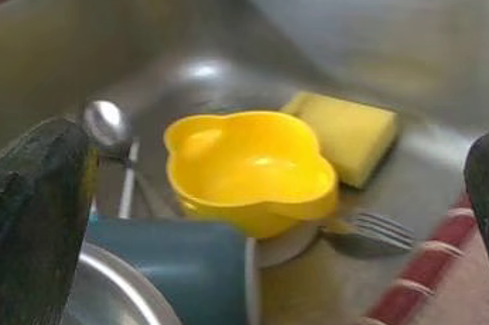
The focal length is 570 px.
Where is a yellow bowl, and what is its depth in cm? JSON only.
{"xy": [249, 163], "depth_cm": 41.8}
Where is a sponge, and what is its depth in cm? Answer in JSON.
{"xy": [345, 133], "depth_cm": 44.3}
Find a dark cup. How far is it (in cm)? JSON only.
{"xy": [183, 266], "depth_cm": 29.6}
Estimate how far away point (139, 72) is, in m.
0.554
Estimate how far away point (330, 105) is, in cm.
47.0
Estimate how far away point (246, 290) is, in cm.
30.2
